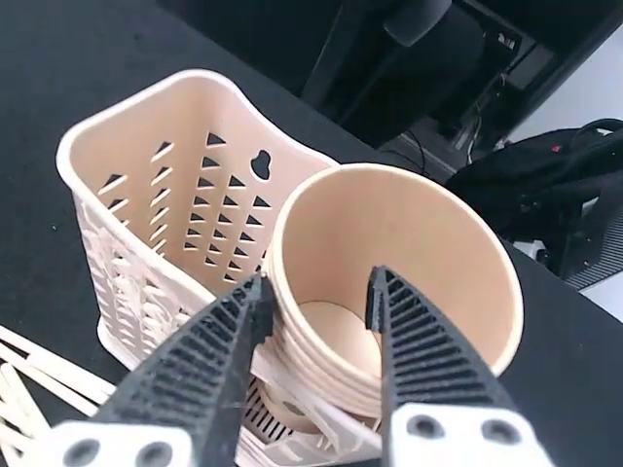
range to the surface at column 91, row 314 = 26 cm.
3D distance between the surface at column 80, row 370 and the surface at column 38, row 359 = 2 cm.
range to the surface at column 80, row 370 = 25 cm.
